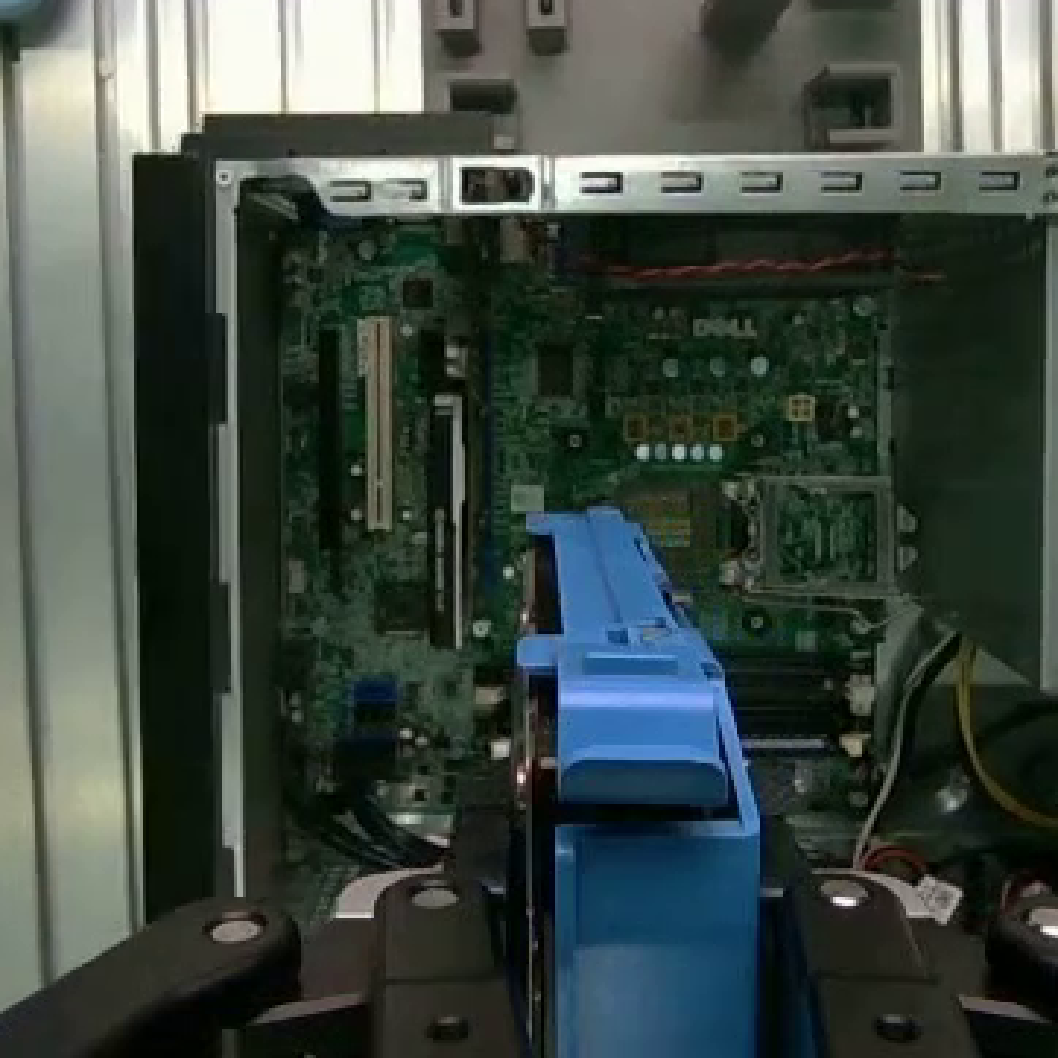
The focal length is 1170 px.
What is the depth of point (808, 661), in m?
0.474
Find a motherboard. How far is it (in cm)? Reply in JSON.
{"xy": [553, 419], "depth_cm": 47.4}
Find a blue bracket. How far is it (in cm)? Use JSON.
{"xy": [656, 834], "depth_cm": 12.2}
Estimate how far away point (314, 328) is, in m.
0.473
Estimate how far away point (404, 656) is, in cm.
47.6
